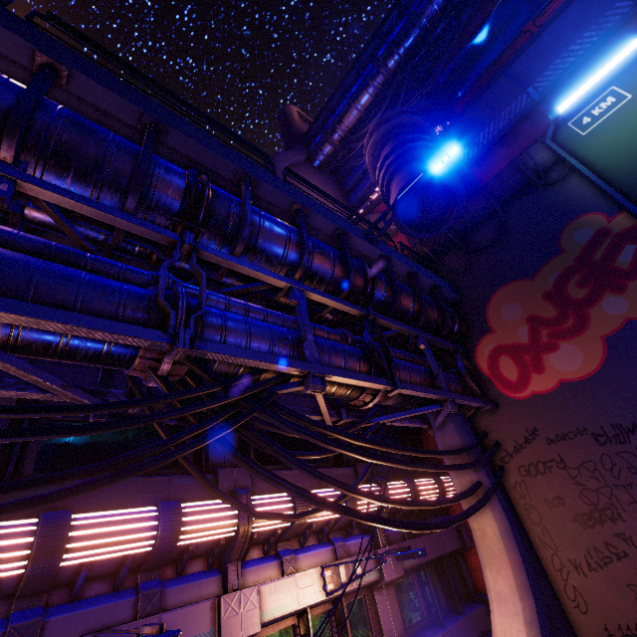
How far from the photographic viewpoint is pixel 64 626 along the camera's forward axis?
5.29 metres

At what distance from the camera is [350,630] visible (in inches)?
337

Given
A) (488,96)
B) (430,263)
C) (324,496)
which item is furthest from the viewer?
(488,96)

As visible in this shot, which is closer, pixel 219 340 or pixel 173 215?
pixel 219 340

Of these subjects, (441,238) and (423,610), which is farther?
(441,238)

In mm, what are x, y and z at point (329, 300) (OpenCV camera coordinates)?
(283, -455, 7863)

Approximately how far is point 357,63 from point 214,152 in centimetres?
3459

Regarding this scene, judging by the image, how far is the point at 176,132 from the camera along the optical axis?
623cm

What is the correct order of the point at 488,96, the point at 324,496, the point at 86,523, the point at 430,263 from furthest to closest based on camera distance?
1. the point at 488,96
2. the point at 430,263
3. the point at 324,496
4. the point at 86,523

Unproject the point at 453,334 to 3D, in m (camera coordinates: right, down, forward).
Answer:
(5.04, 0.61, 11.90)

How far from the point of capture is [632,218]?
962 centimetres

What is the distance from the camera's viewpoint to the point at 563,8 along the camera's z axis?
49.2 ft

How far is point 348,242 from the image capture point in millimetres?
9406

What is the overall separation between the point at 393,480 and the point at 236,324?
9.44 meters

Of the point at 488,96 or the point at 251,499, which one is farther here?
the point at 488,96

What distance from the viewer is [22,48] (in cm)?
489

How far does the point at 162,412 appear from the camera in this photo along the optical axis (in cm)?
422

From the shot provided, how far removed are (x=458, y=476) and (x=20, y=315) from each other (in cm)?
1118

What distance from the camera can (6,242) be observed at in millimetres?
4785

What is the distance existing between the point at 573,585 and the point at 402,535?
4.65 m

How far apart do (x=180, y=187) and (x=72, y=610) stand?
762 cm

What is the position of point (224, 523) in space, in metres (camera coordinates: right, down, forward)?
(-2.04, 4.44, 6.92)

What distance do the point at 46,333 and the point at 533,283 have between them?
1328cm
